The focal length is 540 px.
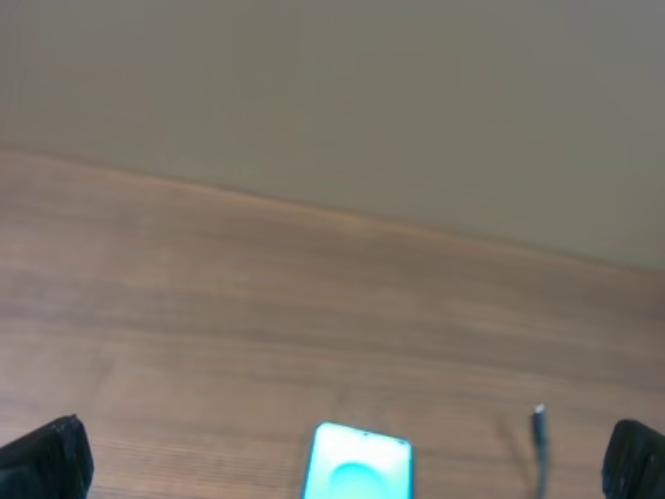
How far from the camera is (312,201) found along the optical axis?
636mm

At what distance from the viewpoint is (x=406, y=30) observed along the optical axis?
53.3 centimetres

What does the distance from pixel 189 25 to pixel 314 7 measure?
0.12 metres

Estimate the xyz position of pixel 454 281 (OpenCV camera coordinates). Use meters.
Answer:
(0.132, 0.035, 0.570)

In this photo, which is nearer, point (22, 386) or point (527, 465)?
point (22, 386)

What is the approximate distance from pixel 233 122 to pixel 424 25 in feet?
0.73

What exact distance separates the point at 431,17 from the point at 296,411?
15.57 inches

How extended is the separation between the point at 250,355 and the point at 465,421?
0.17 m

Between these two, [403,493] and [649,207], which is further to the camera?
[649,207]

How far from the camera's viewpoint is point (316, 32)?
53.3 centimetres

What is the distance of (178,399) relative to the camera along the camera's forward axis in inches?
14.51

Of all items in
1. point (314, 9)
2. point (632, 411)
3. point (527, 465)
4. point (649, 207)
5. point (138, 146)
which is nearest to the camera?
point (527, 465)

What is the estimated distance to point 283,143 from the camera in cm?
59.7

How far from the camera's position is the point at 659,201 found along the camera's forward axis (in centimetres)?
64.6

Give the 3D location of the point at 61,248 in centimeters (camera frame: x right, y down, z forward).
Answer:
(-23.6, -0.1, 47.4)

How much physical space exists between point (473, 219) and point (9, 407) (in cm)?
51.1

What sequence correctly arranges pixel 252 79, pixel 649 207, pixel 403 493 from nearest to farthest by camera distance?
pixel 403 493 → pixel 252 79 → pixel 649 207

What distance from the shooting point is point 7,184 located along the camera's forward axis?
0.54 m

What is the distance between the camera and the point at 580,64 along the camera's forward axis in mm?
554

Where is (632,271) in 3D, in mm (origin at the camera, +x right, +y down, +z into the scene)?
(399, 29, 685)

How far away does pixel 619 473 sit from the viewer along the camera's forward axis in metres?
0.09

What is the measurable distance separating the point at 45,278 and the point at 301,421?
0.788 feet

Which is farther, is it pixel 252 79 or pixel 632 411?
pixel 252 79
